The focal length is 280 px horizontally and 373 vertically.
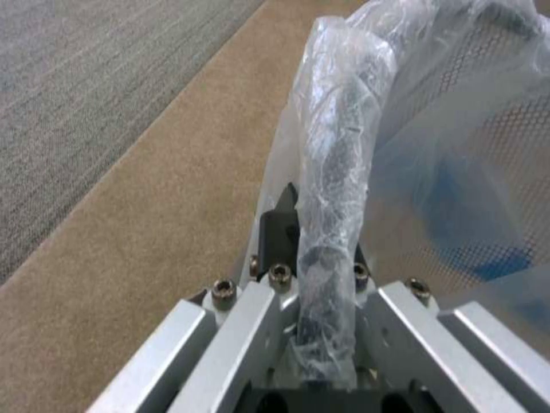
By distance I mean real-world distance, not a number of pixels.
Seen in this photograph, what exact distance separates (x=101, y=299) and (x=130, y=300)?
0.033 meters

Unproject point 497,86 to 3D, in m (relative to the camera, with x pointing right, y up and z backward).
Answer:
(0.114, 0.046, -0.142)

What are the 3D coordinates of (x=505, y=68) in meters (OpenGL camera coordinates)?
(0.114, 0.051, -0.135)

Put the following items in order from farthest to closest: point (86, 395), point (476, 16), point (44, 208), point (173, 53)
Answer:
point (173, 53) > point (44, 208) > point (86, 395) > point (476, 16)

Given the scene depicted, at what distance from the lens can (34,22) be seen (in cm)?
64.1

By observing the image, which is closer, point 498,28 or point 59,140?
point 498,28

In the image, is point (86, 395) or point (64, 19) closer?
point (86, 395)

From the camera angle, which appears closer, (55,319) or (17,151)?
(55,319)

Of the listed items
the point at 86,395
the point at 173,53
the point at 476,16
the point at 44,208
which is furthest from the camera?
the point at 173,53

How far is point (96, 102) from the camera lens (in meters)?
0.532

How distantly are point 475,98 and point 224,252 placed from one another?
32.1cm

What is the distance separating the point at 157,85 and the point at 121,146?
0.161m

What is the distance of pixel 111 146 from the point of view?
0.475m

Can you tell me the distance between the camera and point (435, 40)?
5.06 inches

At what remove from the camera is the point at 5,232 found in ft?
1.187

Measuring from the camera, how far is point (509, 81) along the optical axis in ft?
0.458

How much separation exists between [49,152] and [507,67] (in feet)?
1.877

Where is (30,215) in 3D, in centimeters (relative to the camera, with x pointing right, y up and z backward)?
(-33.8, -1.0, -37.9)

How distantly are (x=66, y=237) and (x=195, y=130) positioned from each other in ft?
0.815

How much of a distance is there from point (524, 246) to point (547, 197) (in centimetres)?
2.8

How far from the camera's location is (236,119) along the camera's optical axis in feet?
1.866

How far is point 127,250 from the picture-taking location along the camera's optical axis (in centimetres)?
37.2

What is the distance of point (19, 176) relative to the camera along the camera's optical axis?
1.351ft
